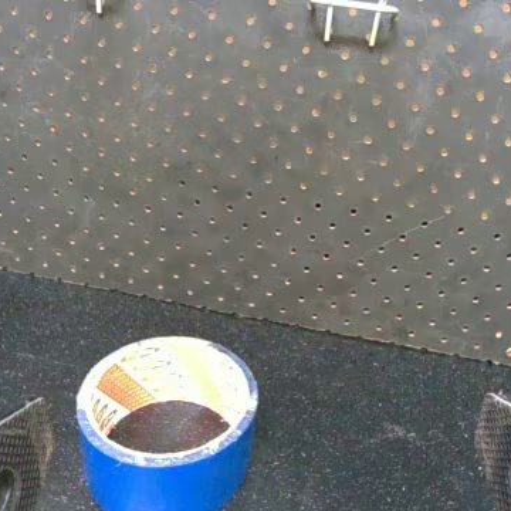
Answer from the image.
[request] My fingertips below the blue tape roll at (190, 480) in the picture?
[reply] No.
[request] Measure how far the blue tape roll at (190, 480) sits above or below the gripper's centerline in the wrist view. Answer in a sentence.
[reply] In the gripper frame, the vertical correction needed to align with the blue tape roll is 11.3 cm down.
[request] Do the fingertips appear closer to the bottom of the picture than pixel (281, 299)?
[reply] Yes.
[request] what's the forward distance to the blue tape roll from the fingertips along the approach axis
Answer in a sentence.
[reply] To be level with the blue tape roll, the gripper must still advance 6.3 cm.
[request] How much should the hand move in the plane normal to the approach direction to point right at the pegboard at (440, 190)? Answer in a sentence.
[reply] The sideways and vertical offset from the gripper's axis to the pegboard at (440, 190) is 11.6 cm right and 3.6 cm down.
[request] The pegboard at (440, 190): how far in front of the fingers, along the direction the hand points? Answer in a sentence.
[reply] Along where the gripper points, the separation between its tips and the pegboard is 23.3 cm.
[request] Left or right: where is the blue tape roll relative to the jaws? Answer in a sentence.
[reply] Relative to the end effector, the blue tape roll falls on the left.
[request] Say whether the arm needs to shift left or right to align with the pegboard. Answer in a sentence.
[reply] Compared with the jaws, the pegboard is off to the right.
